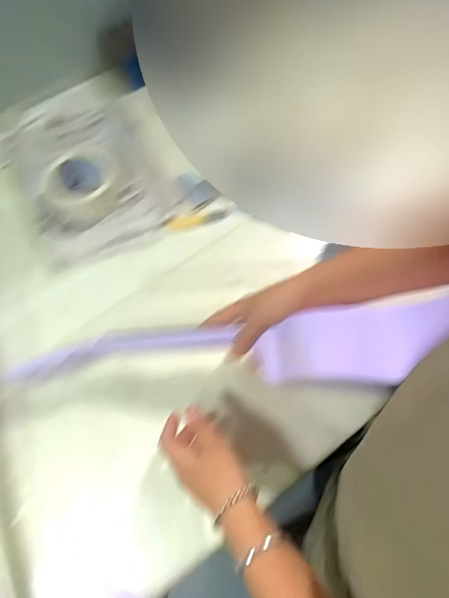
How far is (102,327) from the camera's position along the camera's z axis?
552 mm

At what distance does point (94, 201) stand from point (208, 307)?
246 millimetres

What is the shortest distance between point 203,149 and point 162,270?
1.036 feet

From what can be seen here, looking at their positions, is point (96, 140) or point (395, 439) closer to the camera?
point (395, 439)

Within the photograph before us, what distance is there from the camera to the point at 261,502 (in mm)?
438

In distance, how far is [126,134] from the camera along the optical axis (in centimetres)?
66.8

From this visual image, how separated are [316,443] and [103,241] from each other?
42.1 centimetres

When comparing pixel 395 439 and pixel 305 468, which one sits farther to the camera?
pixel 305 468

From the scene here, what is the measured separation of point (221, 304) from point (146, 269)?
127 mm

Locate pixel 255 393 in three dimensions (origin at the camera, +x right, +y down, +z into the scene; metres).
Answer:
(0.039, 0.118, 0.497)

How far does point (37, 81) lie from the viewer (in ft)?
2.981

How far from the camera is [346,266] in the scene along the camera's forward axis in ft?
1.333

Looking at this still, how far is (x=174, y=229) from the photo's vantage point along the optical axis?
62.7cm

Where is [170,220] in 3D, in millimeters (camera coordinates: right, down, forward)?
(-85, -122, 622)

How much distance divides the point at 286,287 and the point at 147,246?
0.268 meters

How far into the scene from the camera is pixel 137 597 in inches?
15.94

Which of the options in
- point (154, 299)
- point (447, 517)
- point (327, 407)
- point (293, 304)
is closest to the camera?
point (447, 517)

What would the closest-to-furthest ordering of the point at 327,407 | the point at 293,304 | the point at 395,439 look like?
1. the point at 395,439
2. the point at 293,304
3. the point at 327,407

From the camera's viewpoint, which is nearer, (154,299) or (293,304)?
(293,304)

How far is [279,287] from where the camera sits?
44.1 cm

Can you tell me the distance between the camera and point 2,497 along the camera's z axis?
0.444m

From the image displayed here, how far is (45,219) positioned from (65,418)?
30.3cm

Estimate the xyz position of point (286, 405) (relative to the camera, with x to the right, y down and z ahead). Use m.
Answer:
(0.076, 0.131, 0.487)
